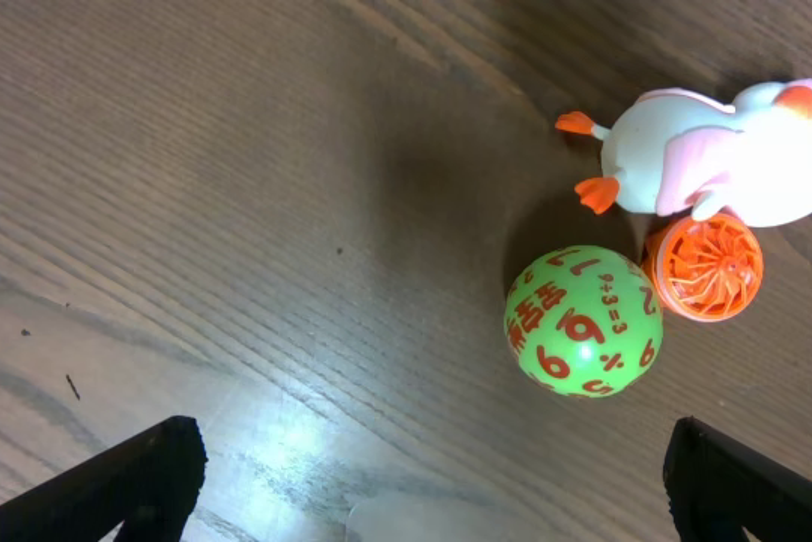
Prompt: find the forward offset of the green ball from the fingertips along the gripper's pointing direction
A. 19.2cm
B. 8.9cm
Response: B

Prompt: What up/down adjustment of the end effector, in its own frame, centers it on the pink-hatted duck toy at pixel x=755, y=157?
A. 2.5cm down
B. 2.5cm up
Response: B

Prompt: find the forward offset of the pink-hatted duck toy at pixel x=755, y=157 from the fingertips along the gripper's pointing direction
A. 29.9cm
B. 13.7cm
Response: B

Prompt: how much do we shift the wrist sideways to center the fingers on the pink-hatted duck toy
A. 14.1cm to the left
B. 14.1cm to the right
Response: B

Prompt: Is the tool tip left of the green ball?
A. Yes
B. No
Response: A

